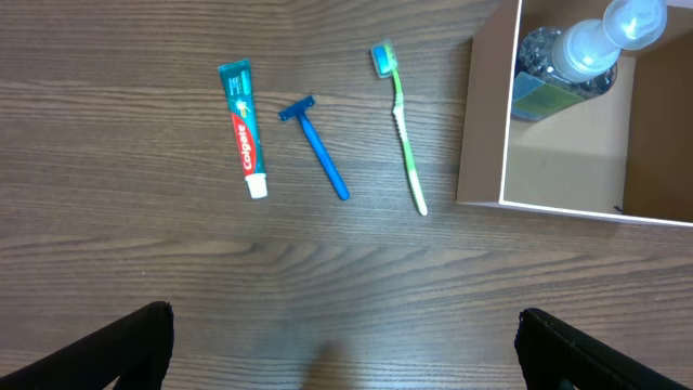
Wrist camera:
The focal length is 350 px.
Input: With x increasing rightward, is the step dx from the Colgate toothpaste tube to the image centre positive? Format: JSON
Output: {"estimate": "yes"}
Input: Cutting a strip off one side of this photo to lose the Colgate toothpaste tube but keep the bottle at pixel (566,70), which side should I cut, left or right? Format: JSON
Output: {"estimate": "left"}
